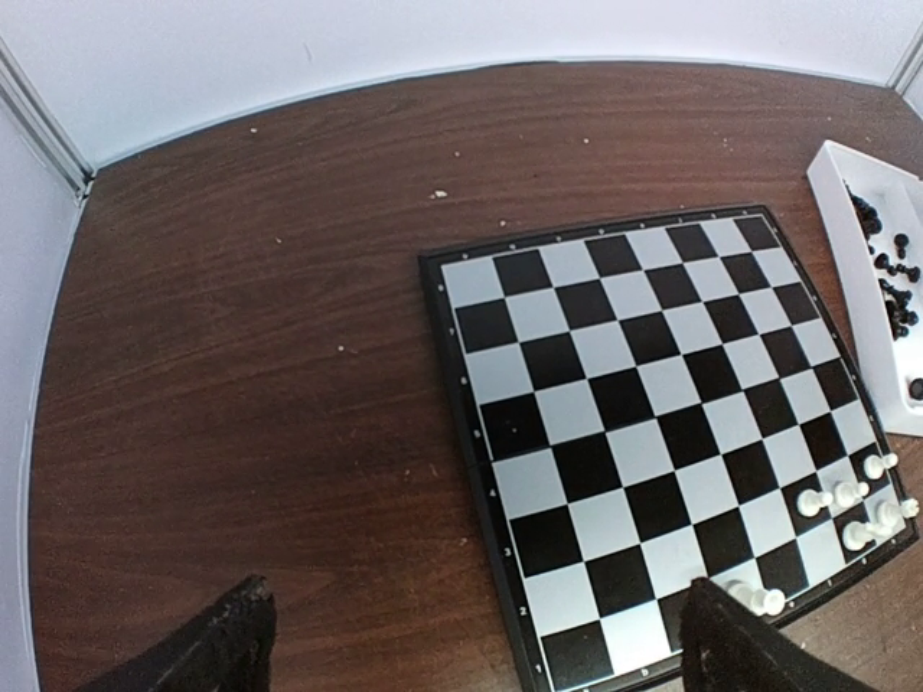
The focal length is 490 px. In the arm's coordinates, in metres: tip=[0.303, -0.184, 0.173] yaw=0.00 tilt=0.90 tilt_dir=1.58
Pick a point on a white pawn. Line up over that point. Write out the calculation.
White pawn: pixel (812, 500)
Spot straight below the gripper: (481, 599)
Gap right in the image ~ 0.197 m
Gap up in the image ~ 0.038 m
Image right, in the arm's axes = (cos(yaw), sin(yaw)) = (cos(0.00), sin(0.00)) = (1.000, 0.000)
Image up, in the arm's axes = (-sin(yaw), cos(yaw)) = (0.000, 1.000)
Move = gap right * image right + gap up * image up = 0.197 * (1.000, 0.000) + 0.038 * (0.000, 1.000) = (0.197, 0.038) m
Target = tip + move = (0.303, -0.184) + (0.197, 0.038) = (0.500, -0.146) m
Length of the move = sqrt(0.197**2 + 0.038**2) = 0.201 m
Already lined up (within 0.02 m)? 0.201 >= 0.02, so no
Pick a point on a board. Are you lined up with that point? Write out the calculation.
Board: pixel (652, 381)
Spot straight below the gripper: (481, 599)
Gap right in the image ~ 0.099 m
Gap up in the image ~ 0.118 m
Image right, in the arm's axes = (cos(yaw), sin(yaw)) = (cos(0.00), sin(0.00)) = (1.000, 0.000)
Image up, in the arm's axes = (-sin(yaw), cos(yaw)) = (0.000, 1.000)
Move = gap right * image right + gap up * image up = 0.099 * (1.000, 0.000) + 0.118 * (0.000, 1.000) = (0.099, 0.118) m
Target = tip + move = (0.303, -0.184) + (0.099, 0.118) = (0.402, -0.066) m
Length of the move = sqrt(0.099**2 + 0.118**2) = 0.154 m
Lined up (within 0.02 m)? 0.154 >= 0.02, so no
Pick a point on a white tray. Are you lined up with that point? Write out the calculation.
White tray: pixel (889, 364)
Spot straight below the gripper: (481, 599)
Gap right in the image ~ 0.281 m
Gap up in the image ~ 0.120 m
Image right, in the arm's axes = (cos(yaw), sin(yaw)) = (cos(0.00), sin(0.00)) = (1.000, 0.000)
Image up, in the arm's axes = (-sin(yaw), cos(yaw)) = (0.000, 1.000)
Move = gap right * image right + gap up * image up = 0.281 * (1.000, 0.000) + 0.120 * (0.000, 1.000) = (0.281, 0.120) m
Target = tip + move = (0.303, -0.184) + (0.281, 0.120) = (0.584, -0.064) m
Length of the move = sqrt(0.281**2 + 0.120**2) = 0.306 m
Lined up (within 0.02 m)? 0.306 >= 0.02, so no
